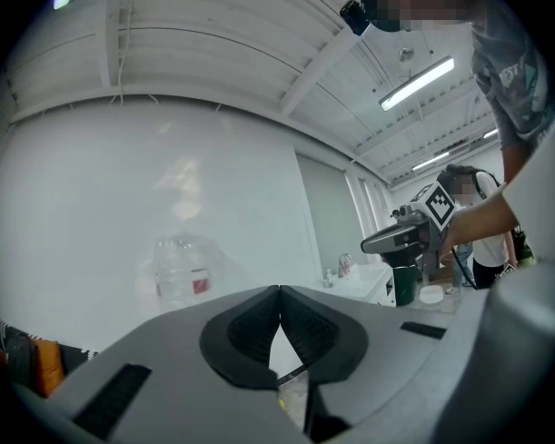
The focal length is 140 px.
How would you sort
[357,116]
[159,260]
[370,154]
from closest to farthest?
[159,260]
[357,116]
[370,154]

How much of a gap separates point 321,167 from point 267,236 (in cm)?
145.1

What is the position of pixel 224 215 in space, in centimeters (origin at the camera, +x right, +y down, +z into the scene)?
(-34.5, -4.1, 86.6)

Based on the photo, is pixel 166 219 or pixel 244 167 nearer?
pixel 166 219

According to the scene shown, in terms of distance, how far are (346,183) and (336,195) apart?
0.534m

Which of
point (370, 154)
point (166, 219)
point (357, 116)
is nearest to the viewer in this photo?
point (166, 219)

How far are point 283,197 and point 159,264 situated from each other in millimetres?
978

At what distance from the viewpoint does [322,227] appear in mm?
1482

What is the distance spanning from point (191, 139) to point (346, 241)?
1.976 m

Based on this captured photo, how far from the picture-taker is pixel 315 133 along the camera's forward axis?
1557 millimetres

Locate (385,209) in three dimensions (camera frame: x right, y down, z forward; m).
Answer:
(2.521, -0.287, 2.695)

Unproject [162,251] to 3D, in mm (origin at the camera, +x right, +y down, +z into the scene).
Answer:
(-447, 115, 438)

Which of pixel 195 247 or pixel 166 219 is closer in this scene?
pixel 195 247

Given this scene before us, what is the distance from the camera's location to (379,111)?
1.288 meters

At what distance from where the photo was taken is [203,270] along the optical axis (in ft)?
1.570

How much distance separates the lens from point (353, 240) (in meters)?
1.770

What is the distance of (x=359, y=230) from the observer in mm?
1933

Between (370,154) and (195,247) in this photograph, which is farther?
(370,154)

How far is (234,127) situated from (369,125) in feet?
6.270

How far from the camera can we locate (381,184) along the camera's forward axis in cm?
308.0

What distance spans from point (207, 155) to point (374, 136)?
247.2cm

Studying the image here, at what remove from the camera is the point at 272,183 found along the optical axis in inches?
44.97

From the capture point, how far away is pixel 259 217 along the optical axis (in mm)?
991
